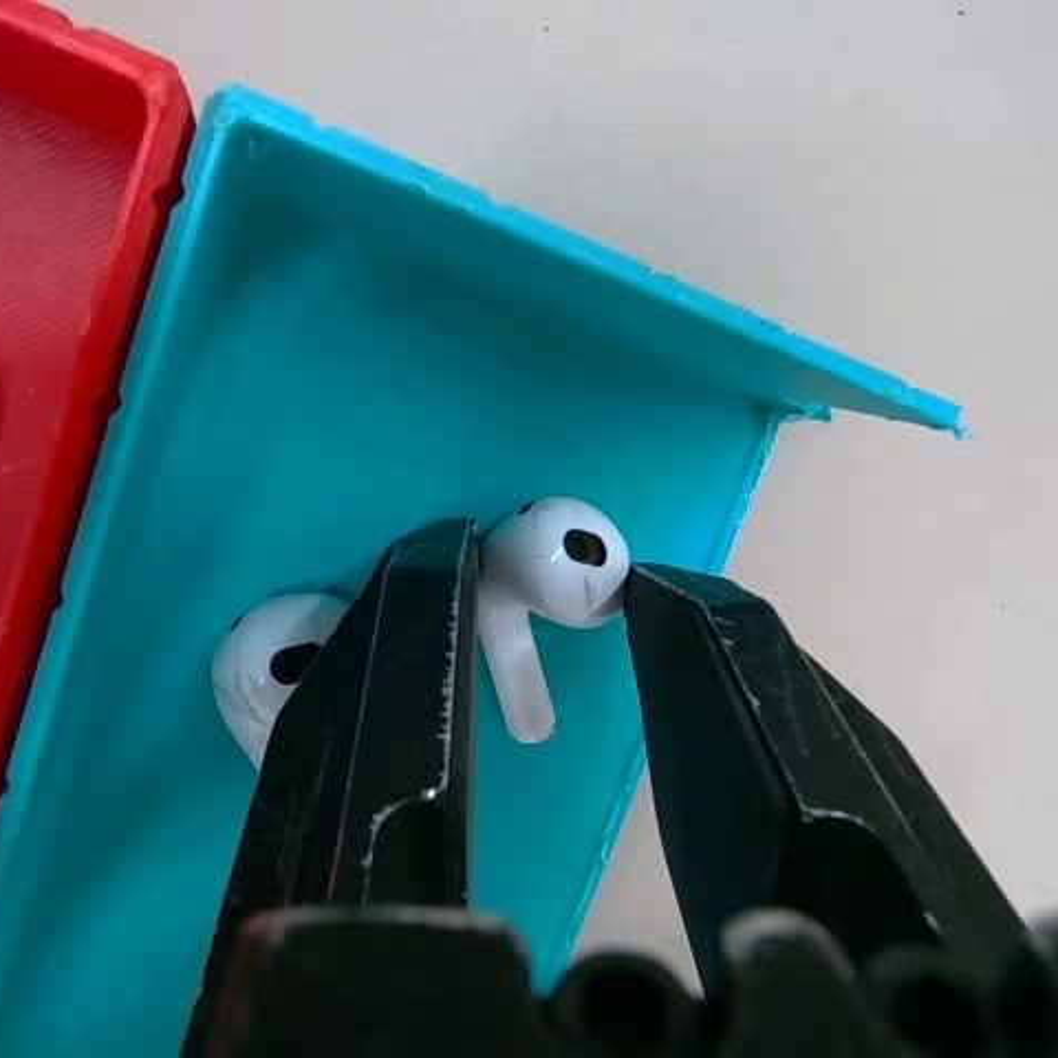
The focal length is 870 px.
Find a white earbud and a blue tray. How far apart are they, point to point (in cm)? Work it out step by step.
White earbud: pixel (278, 638), depth ~ 9.6 cm
Blue tray: pixel (375, 351), depth ~ 9.9 cm
Difference across the image ~ 3.4 cm
Depth difference = 9.9 - 9.6 = 0.3 cm
Distance = sqrt(difference across the image**2 + depth difference**2) = sqrt(3.4**2 + 0.3**2) = 3.4 cm
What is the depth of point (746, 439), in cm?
11.9
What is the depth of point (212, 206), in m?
0.070
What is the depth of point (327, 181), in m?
0.073
